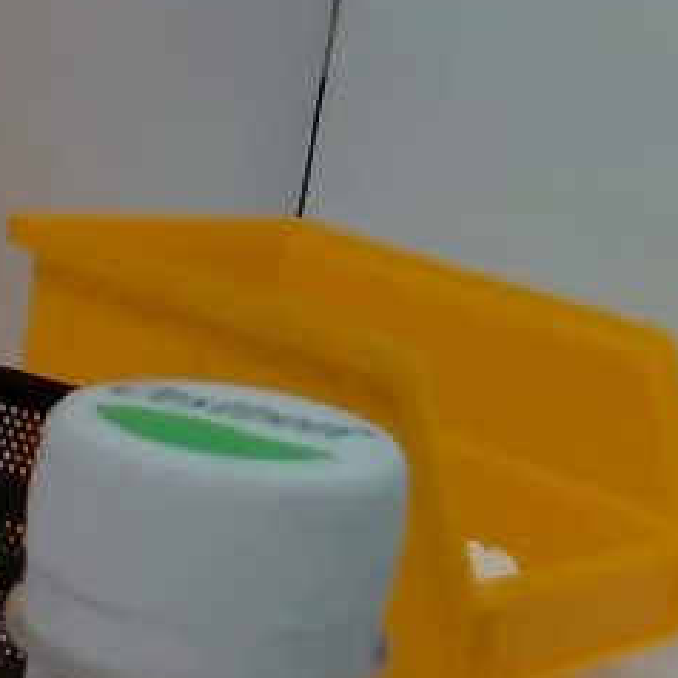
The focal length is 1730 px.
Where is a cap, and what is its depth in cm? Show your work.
Location: (212, 522)
Edges: (29, 519), (392, 574)
Apparent size = √((392 - 29)² + (574 - 519)²) = 367 px
Actual size ≈ 2.8 cm
Depth = focal length · actual size / apparent size = 1730 · 2.8 / 367 = 13.2 cm
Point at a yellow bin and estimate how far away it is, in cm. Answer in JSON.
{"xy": [542, 420], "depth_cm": 63.1}
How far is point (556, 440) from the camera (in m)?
0.63
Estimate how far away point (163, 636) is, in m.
0.13
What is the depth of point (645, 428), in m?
0.61
